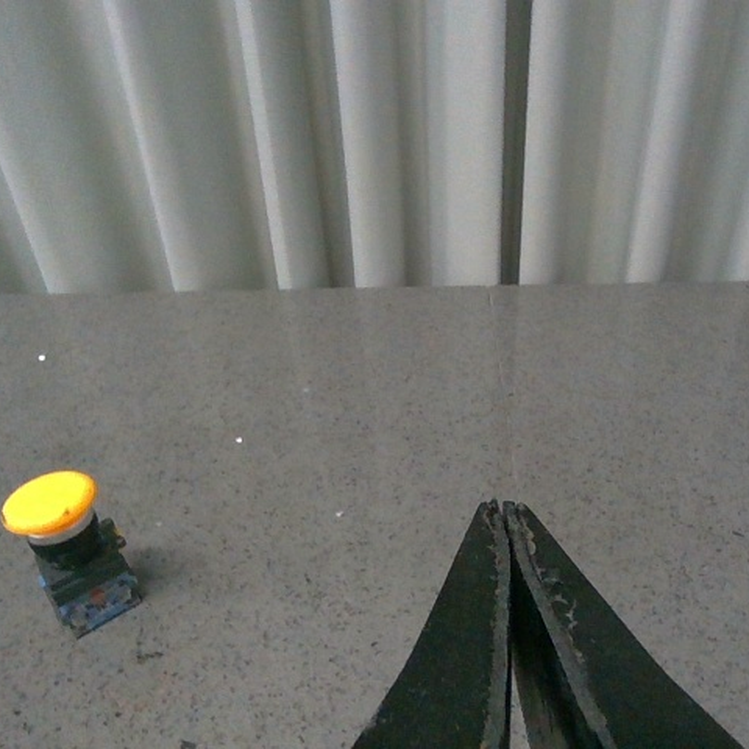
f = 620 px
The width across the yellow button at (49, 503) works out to 3.7 cm.
